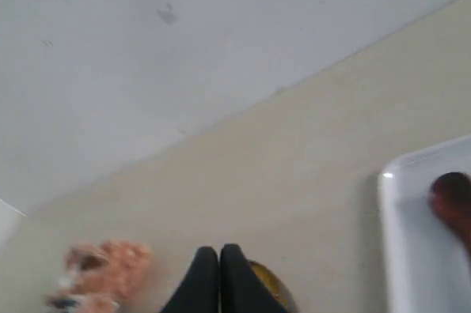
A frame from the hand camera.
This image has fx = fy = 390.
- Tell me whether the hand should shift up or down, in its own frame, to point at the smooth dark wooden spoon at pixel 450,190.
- The gripper should go down.
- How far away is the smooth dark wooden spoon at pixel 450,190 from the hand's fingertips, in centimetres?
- 34.0 centimetres away.
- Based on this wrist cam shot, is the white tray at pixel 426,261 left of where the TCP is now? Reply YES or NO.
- NO.
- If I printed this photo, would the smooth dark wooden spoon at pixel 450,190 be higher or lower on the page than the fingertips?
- The smooth dark wooden spoon at pixel 450,190 is higher in the photo.
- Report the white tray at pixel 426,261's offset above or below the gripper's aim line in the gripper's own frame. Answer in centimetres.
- You'd move 13.4 centimetres down.
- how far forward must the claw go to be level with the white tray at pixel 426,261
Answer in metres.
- 0.205 metres ahead.
